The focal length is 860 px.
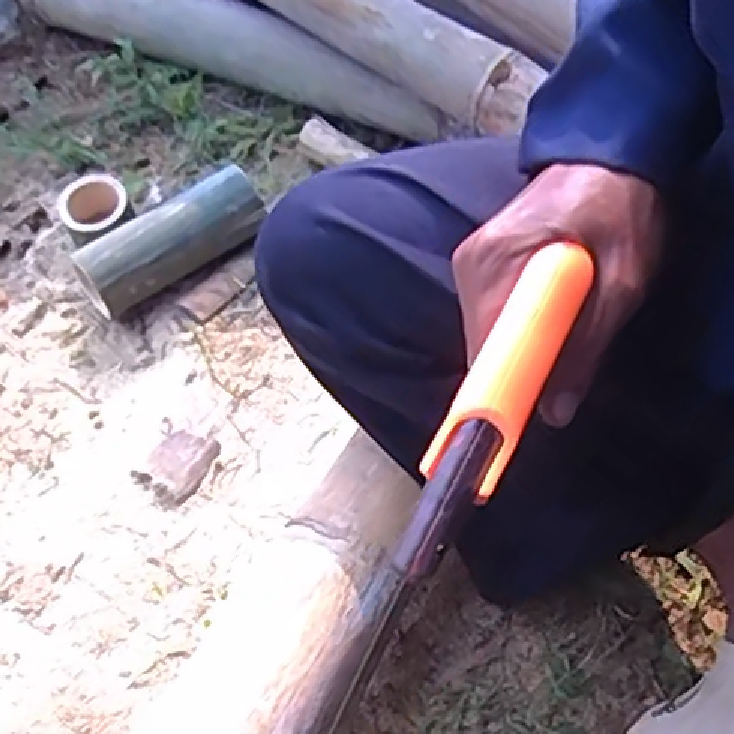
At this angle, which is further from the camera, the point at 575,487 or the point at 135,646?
the point at 135,646

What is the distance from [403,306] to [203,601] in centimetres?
27.4

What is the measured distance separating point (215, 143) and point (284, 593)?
0.521 m

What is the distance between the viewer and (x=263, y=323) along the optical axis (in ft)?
2.451

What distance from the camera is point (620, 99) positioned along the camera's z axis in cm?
36.3

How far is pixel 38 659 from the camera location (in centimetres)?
59.9

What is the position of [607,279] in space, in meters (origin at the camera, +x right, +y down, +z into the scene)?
(0.096, -0.033, 0.352)

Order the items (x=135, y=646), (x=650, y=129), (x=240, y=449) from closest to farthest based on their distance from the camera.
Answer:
(x=650, y=129), (x=135, y=646), (x=240, y=449)

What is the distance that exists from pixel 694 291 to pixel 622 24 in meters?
0.112

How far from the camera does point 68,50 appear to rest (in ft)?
3.087

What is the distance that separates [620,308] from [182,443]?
41.6cm

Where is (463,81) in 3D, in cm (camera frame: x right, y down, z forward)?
(7.9, -22.8, 74.0)

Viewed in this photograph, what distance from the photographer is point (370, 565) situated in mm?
502

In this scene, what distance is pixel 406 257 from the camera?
486mm

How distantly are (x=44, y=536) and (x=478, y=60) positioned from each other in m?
0.514

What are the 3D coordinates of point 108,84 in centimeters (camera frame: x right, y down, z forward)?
(-25.4, -27.1, 89.4)

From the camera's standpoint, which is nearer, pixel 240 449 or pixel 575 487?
pixel 575 487

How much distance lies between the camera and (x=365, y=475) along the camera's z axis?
0.544 meters

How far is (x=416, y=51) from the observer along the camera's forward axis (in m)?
0.760

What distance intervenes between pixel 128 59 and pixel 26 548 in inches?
19.57

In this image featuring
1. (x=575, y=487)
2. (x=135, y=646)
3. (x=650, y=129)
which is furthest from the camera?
(x=135, y=646)

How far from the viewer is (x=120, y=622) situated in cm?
61.1
